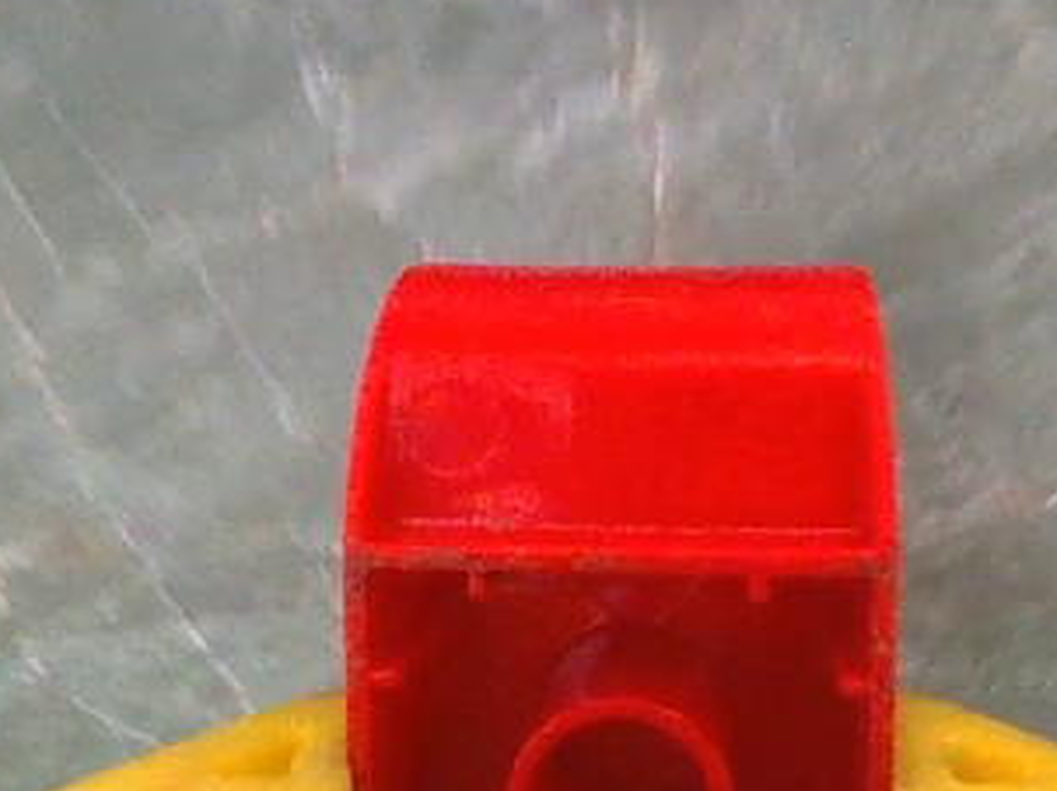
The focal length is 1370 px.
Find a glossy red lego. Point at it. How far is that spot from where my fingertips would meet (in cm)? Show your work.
Where the fingertips would meet: at (646, 769), depth ≈ 9.3 cm
Glossy red lego: at (621, 484), depth ≈ 8.0 cm
Forward = object depth - fingertip depth = 8.0 - 9.3 = -1.3 cm
Right of the fingertips ≈ -0.2 cm
Down from the fingertips ≈ -2.2 cm
Straight-line distance = √(forward² + right² + down²) = √((-1.3)² + (-0.2)² + (-2.2)²) = 2.6 cm
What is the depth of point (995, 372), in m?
0.136
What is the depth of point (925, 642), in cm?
13.5
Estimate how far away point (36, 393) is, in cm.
15.0
